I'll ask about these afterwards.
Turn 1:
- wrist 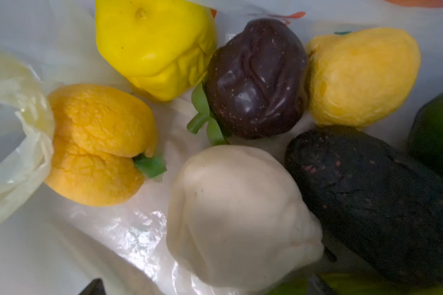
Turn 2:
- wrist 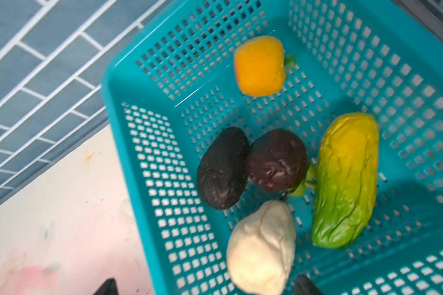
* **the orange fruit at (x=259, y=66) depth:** 26.7 cm.
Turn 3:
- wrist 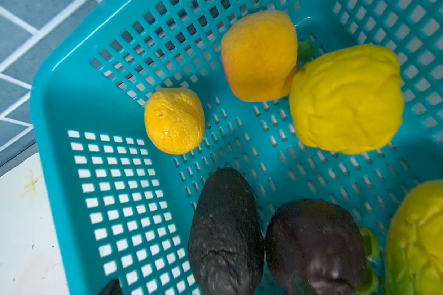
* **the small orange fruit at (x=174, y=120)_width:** 5.2 cm.
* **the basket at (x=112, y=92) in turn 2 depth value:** 30.1 cm.
